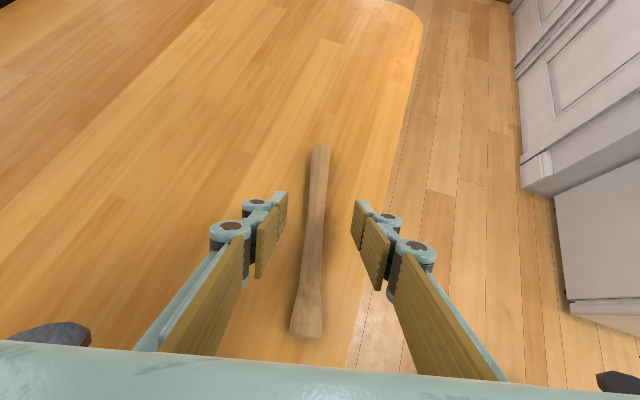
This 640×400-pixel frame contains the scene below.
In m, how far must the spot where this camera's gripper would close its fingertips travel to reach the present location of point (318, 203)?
0.053

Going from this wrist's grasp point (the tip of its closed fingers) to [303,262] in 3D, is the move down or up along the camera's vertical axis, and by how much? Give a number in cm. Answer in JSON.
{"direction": "down", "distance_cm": 4.2}

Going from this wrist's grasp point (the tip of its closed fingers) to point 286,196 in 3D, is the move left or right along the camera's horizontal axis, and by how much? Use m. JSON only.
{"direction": "left", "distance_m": 0.029}

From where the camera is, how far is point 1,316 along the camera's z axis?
0.670 feet

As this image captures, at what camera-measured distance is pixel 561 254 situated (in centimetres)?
122.1

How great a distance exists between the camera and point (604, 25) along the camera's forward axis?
1259mm

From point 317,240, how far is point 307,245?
0.036 feet

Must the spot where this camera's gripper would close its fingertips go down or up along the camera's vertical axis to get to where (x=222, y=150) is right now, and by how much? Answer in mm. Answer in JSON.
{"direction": "up", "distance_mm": 80}

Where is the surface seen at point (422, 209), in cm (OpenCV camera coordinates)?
(56.9, 5.3, 130.9)

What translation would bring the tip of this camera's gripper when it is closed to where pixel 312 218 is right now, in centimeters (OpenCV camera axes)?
(-0.8, 0.1, 4.4)

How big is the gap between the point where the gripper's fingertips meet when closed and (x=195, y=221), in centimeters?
14.4

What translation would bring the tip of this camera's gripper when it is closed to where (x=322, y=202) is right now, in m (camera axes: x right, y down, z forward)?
(0.003, -0.015, 0.054)

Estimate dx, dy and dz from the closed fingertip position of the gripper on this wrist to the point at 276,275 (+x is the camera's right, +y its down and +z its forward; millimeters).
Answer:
(-44, 58, 37)

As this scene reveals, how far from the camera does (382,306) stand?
108.1 centimetres

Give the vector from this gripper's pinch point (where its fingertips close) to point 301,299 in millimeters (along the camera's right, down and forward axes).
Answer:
(-16, 70, 9)

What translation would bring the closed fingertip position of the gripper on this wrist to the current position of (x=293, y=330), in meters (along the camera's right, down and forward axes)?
(-0.022, 0.091, -0.002)

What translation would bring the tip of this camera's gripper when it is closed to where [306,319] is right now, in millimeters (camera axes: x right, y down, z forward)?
(-12, 82, -1)

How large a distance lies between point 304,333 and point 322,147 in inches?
7.60

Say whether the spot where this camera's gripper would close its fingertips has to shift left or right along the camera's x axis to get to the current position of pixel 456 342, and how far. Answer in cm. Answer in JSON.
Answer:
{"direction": "right", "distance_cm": 4.0}
